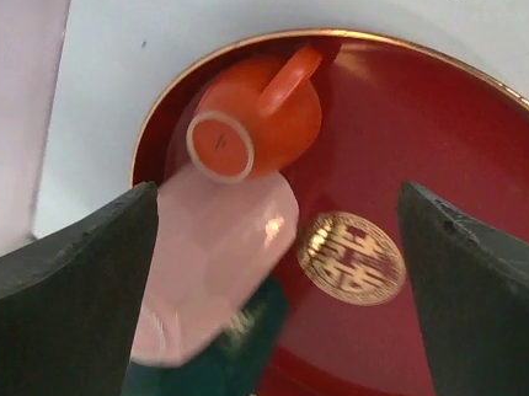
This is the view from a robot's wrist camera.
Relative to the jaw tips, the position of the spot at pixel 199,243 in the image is lower.
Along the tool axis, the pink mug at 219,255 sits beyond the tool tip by 25 mm.
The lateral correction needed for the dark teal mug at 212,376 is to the left.
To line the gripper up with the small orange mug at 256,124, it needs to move 11 mm left.
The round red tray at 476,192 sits 140 mm from the gripper's fingertips.
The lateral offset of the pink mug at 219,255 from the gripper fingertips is 30 mm left.
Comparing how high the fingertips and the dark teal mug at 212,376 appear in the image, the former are higher.
